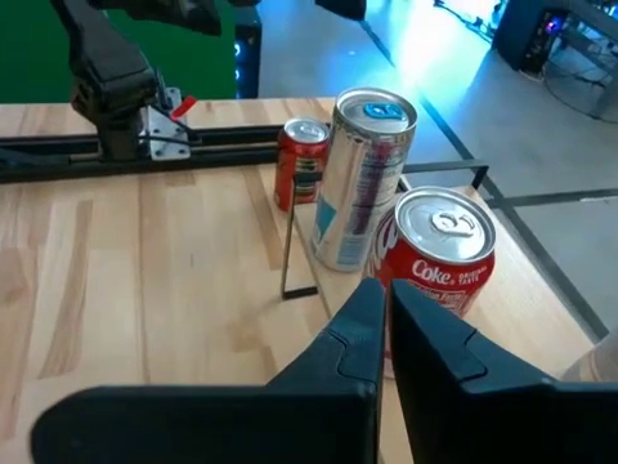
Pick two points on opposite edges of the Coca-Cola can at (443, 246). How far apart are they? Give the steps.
Actual span ≈ 5.5 cm
Opposite edges: (396, 225), (493, 270)
Apparent span = sqrt((493 - 396)^2 + (270 - 225)^2) = 107 px
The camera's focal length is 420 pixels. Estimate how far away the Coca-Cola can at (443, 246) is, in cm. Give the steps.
Depth = focal length * actual span / apparent span = 420 * 5.5 / 107 = 21.6 cm
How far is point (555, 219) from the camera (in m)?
2.041
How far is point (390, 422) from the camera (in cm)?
26.3
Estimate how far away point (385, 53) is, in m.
3.089
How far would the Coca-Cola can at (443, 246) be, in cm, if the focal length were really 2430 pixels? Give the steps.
Depth = focal length * actual span / apparent span = 2430 * 5.5 / 107 = 124.9 cm
